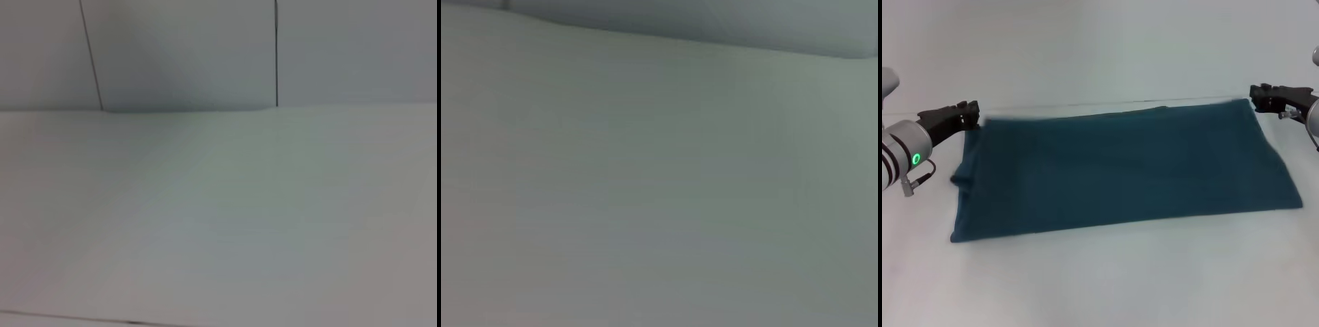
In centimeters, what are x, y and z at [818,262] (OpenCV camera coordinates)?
(9.2, 5.8, 51.3)

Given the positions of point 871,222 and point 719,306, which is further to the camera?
point 871,222

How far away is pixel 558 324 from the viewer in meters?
0.414

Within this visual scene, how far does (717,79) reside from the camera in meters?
0.774

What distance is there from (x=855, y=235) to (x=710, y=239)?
0.101 meters

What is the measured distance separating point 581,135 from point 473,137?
0.075m

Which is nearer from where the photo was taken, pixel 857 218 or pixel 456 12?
pixel 857 218

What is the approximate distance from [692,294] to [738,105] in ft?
0.964

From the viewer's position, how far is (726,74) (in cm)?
79.5

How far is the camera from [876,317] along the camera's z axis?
0.471 metres

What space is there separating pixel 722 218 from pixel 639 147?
9.9 cm

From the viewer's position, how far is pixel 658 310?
0.439m

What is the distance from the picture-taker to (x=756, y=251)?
1.680 ft

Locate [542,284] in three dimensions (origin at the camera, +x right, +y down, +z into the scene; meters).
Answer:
(-0.057, 0.060, 0.441)

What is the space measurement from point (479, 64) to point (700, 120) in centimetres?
18.2

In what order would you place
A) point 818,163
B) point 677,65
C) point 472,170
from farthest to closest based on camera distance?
1. point 677,65
2. point 818,163
3. point 472,170

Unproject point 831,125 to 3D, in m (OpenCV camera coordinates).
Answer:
(0.142, -0.031, 0.723)

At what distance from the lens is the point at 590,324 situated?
0.419m

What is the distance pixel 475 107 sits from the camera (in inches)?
24.61

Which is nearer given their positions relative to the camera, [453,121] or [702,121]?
[453,121]

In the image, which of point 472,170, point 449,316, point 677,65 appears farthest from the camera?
point 677,65

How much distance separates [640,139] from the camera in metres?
0.626

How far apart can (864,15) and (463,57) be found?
420 mm
